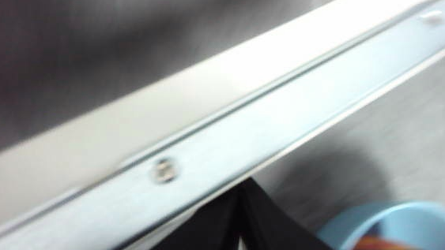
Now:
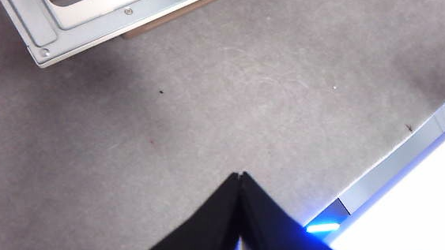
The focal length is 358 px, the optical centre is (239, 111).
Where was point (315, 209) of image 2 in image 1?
out of view
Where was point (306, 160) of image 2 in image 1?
out of view
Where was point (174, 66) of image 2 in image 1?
hidden
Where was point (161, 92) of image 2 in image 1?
out of view
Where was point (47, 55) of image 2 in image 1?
out of view
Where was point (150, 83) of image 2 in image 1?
out of view
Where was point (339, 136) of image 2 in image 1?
out of view
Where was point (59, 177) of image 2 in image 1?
out of view
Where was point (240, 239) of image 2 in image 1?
on the gripper
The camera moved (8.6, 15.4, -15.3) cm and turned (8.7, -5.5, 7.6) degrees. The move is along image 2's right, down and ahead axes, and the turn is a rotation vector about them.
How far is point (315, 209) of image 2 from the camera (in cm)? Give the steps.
Same point in image 1: out of view, so can't triangulate
Depth by eye ≈ 35.2 cm
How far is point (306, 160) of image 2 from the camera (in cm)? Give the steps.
Same point in image 1: out of view, so can't triangulate
Depth by eye ≈ 36.3 cm
